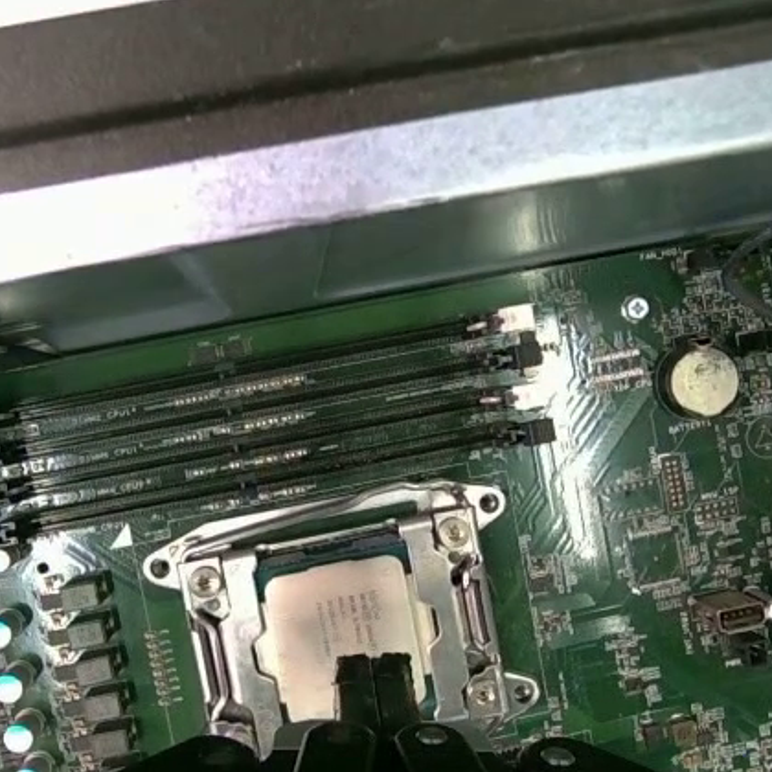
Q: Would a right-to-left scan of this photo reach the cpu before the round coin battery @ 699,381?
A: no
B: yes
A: A
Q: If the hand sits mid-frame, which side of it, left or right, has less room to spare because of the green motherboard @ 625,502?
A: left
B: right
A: B
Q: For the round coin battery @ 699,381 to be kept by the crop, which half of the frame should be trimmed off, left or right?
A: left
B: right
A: A
